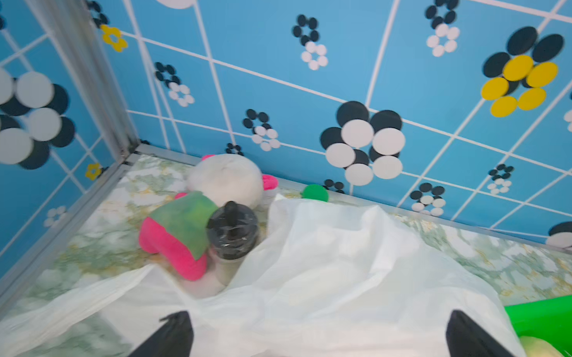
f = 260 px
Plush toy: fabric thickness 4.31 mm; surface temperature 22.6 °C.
Prompt: pixel (68, 201) further from lens than pixel (432, 25)
Answer in JSON.
Response: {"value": true}

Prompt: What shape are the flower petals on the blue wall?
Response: Round or oval

Prompt: The black-lidded jar at (232, 232) and the pink-green plush toy at (179, 229): distance (m)? Roughly is fine. Answer in JSON.
Response: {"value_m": 0.09}

Prompt: From the viewpoint of this shot, is the pink-green plush toy at (179, 229) under 0.2 m away? Answer in JSON.
Response: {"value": false}

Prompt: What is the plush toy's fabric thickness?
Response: 4.31 mm

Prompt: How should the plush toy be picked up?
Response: Grip its soft body gently and lift it without squeezing hard.

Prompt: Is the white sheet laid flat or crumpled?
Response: The white sheet is crumpled.

